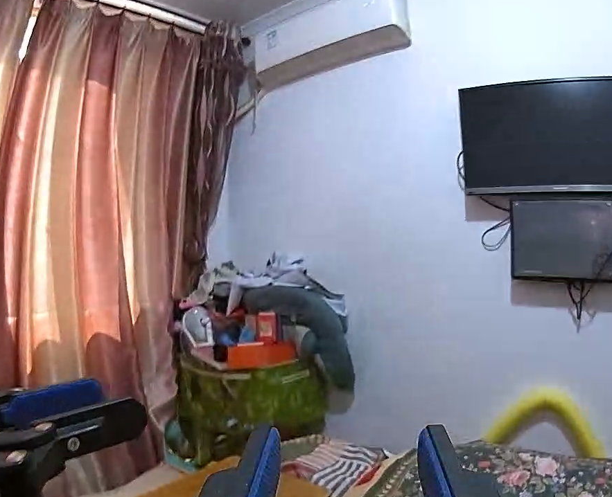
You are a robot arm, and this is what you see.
- Estimate the distance that separates the point at <330, 409> and the point at <599, 246>.
1) 1.00 meters
2) 0.51 meters
3) 1.40 meters
4) 0.71 meters
- 3)
- Please determine whether the point at <86, 127> is closer to the camera than the point at <599, 246>.
1) No
2) Yes
- 1)
- What's the length of the vector from the point at <299, 249> to the point at <549, 357>?
1) 0.38 meters
2) 1.25 meters
3) 0.69 meters
- 2)
- how far is the point at <86, 127> from the point at <391, 244> in real life
1) 0.49 meters
2) 1.48 meters
3) 0.85 meters
- 2)
- Does the point at <549, 357> lie farther from the camera than the point at <299, 249>?
1) No
2) Yes
- 1)
- What's the range from the camera to the point at <126, 72>?
1) 1.93 meters
2) 6.84 meters
3) 3.64 meters
- 1)
